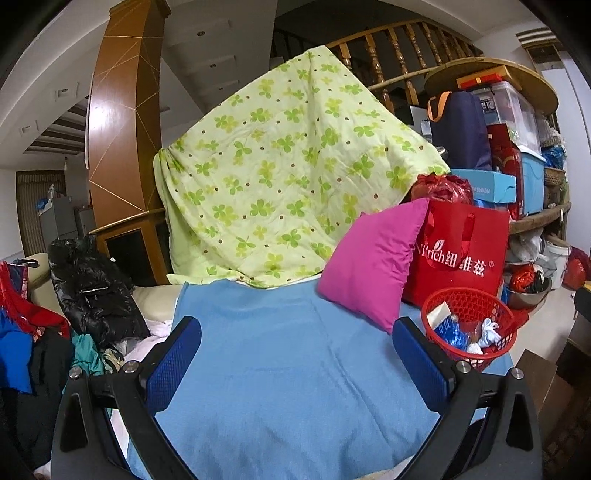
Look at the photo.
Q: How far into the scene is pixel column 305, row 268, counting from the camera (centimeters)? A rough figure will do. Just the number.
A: 112
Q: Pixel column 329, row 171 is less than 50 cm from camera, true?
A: No
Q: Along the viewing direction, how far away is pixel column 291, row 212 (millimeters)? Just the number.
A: 1212
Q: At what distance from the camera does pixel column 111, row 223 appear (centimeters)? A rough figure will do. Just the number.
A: 90
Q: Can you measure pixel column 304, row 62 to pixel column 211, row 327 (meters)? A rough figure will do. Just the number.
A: 1.54
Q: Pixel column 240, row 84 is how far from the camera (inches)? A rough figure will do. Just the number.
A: 126
